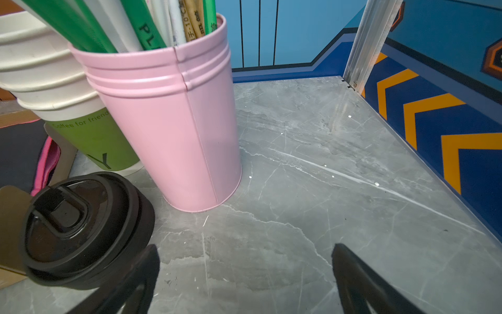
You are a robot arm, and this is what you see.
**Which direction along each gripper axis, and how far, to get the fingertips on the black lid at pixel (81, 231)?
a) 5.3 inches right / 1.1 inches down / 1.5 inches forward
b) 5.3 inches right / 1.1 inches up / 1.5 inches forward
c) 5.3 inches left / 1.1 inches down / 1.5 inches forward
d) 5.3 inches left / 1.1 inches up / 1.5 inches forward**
c

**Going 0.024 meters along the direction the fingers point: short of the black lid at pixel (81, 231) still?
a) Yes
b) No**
a

